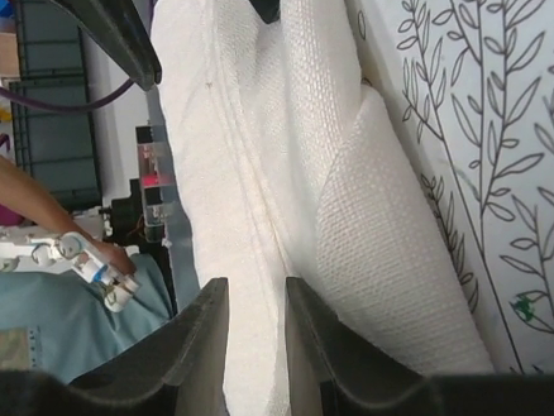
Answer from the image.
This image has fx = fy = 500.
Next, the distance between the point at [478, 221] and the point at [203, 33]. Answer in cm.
Approximately 16.8 centimetres.
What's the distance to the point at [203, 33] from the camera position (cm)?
Approximately 21.4 centimetres.
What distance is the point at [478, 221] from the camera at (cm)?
Approximately 7.8 centimetres.
